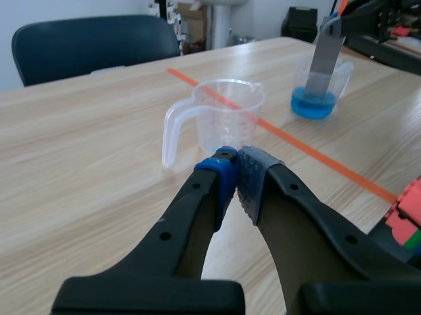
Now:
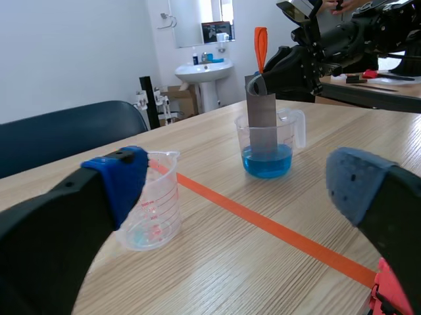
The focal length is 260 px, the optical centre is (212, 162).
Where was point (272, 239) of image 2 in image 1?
[321, 165]
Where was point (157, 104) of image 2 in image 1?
[168, 22]
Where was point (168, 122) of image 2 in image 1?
[178, 44]
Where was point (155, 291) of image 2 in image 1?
hidden
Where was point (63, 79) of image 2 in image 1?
out of view
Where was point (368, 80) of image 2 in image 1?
[398, 38]
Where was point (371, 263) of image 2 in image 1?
[394, 189]
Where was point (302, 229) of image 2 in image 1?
[343, 161]
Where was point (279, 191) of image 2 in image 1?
[322, 130]
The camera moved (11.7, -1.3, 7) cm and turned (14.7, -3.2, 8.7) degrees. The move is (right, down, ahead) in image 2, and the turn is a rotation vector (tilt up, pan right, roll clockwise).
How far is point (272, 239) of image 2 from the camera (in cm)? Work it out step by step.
Same point in image 1: (321, 165)
Lens distortion: small
Without the rotation = (321, 165) rotated by (-14.7, 3.2, -8.7) degrees = (346, 215)
Disparity in x = 346 − 272 = 74 px
Pixels from centre = 346 − 212 = 134 px
Depth = (focal length × move right − pixels from centre × move ahead) ÷ disparity = (260 × 11.7 − 134 × 7) ÷ 74 = (3042 − 938) ÷ 74 = 2104 ÷ 74 = 28.4 cm
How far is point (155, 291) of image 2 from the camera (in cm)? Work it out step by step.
Same point in image 1: hidden, so can't triangulate
Depth by eye ≈ 23.6 cm
